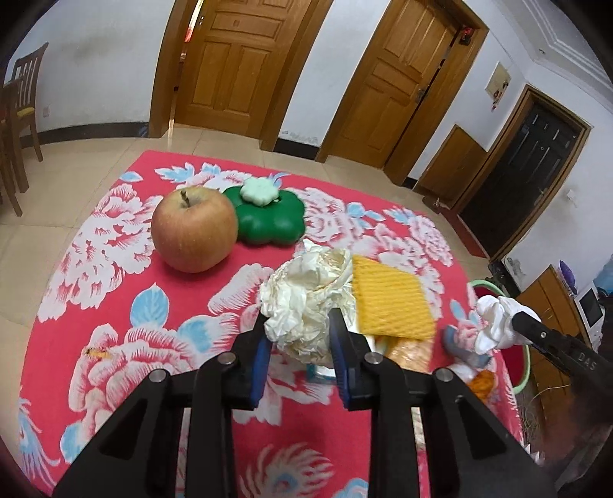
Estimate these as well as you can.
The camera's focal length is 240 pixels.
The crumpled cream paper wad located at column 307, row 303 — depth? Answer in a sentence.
The depth is 10.0 centimetres.

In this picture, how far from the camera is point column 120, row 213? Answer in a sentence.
The camera is 18.9 centimetres from point column 120, row 213.

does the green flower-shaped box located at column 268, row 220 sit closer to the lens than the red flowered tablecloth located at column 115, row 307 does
nope

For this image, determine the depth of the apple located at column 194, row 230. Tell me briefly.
14.6 centimetres.

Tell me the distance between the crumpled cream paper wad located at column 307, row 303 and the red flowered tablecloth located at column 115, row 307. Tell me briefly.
Approximately 14.9 centimetres.

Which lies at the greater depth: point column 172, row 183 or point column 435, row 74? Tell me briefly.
Farther: point column 435, row 74

